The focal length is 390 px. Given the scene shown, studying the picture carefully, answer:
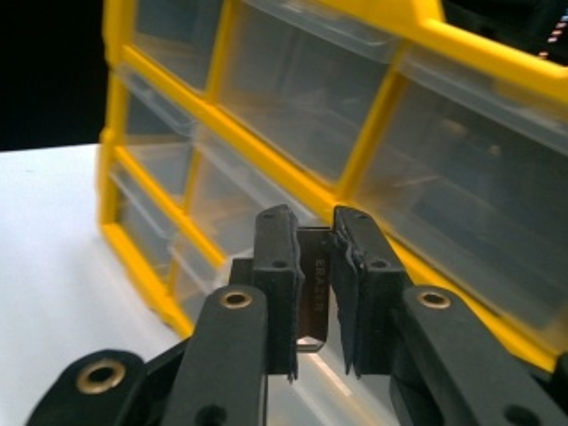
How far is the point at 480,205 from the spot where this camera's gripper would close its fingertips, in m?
0.087

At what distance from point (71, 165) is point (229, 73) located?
373mm

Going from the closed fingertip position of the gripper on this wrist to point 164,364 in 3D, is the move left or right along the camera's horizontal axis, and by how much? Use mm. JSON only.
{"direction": "left", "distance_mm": 28}

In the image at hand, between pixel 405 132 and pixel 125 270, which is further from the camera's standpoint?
pixel 125 270

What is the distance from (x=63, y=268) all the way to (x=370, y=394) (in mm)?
318

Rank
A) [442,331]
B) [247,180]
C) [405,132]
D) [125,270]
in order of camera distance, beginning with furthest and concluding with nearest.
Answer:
[125,270]
[247,180]
[405,132]
[442,331]

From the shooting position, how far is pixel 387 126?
7.08 inches

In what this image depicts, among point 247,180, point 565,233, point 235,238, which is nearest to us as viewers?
point 565,233

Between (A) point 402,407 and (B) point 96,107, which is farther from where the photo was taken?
(B) point 96,107

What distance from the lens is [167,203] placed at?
1.054ft

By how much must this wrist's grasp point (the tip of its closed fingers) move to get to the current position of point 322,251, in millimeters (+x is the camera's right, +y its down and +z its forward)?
(4, 5, 1)

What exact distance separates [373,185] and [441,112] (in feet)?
0.151

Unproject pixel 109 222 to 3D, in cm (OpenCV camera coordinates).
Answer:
(-19.0, 1.1, 41.4)

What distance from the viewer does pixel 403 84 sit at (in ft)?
0.558

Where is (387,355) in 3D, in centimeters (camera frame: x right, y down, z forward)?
(2.2, 3.0, 8.1)

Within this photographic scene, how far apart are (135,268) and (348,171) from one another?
0.873 feet

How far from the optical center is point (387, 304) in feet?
0.261

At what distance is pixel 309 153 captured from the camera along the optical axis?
0.215 meters

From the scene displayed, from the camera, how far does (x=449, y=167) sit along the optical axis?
164 mm

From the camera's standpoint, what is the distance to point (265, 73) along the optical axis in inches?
8.92

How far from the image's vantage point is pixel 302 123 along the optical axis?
0.214 meters

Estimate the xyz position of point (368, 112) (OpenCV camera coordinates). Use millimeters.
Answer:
(40, -48, 186)

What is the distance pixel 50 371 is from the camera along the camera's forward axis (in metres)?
0.296

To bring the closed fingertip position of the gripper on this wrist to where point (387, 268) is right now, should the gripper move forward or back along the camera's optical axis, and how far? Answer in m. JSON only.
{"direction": "back", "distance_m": 0.033}

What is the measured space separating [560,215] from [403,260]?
63 millimetres

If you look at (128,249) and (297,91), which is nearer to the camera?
(297,91)

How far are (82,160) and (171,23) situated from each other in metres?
0.330
